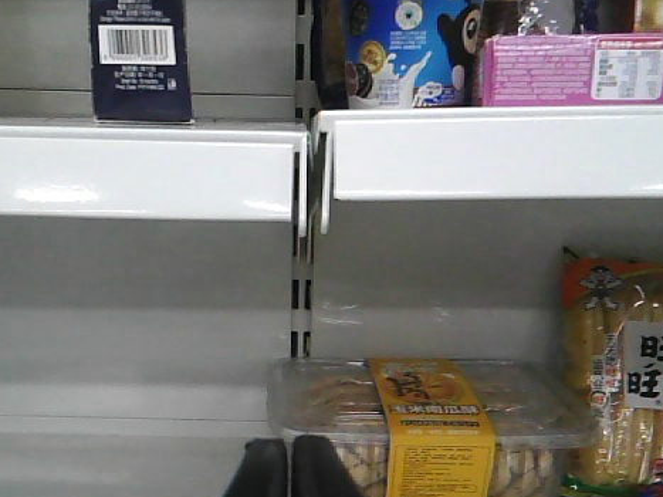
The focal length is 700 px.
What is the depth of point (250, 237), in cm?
60.8
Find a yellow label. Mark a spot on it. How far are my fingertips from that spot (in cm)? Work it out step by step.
Where the fingertips would meet: pixel (286, 485), depth ≈ 12.0 cm
Yellow label: pixel (440, 428), depth ≈ 48.3 cm
Forward = object depth − fingertip depth = 48.3 − 12.0 = 36.3 cm
Right of the fingertips ≈ 10.7 cm
Down from the fingertips ≈ 5.1 cm
Straight-line distance = √(forward² + right² + down²) = √(36.3² + 10.7² + 5.1²) = 38.2 cm
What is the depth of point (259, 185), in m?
0.252
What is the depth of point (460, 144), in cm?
24.0
